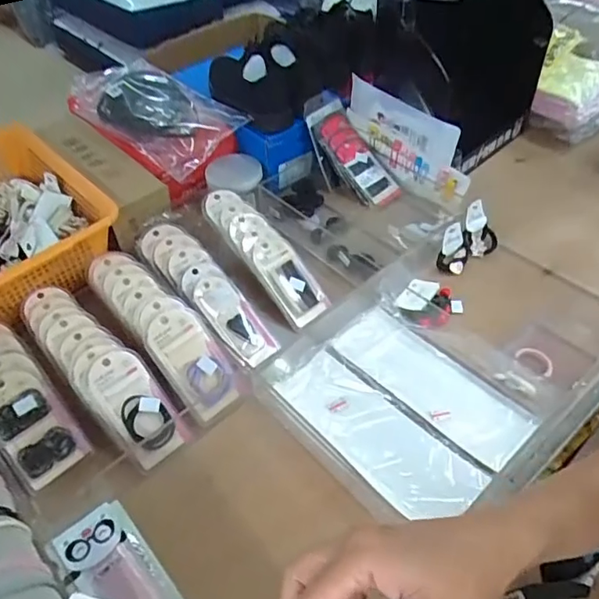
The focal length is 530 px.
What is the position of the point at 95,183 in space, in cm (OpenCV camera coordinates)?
(-31.0, -17.6, 80.7)

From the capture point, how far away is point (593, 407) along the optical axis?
65.2 centimetres

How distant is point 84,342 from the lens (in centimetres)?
67.3

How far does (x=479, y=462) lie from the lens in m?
0.61

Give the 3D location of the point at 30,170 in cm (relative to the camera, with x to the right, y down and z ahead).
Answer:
(-47.0, -22.6, 93.2)

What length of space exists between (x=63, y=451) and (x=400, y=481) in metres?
0.39

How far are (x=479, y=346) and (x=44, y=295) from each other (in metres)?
0.59

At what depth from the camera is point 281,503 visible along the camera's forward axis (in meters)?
0.61

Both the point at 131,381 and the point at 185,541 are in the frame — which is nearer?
the point at 185,541

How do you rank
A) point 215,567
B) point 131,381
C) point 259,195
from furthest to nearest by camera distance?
point 259,195, point 131,381, point 215,567

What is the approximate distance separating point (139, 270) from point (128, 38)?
2.06 m

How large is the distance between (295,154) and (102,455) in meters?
0.58

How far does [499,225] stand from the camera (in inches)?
33.96

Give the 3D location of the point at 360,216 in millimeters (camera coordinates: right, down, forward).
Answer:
(104, -143, 914)

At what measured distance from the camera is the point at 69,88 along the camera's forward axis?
0.95m

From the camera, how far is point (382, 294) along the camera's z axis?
0.77m

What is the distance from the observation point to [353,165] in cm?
93.5

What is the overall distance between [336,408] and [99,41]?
8.274 ft

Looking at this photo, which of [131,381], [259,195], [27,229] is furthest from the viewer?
[259,195]

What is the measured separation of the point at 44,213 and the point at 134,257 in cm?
14.9

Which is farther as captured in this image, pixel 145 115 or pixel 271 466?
pixel 145 115

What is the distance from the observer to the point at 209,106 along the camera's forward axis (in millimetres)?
907

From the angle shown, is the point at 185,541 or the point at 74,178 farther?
the point at 74,178
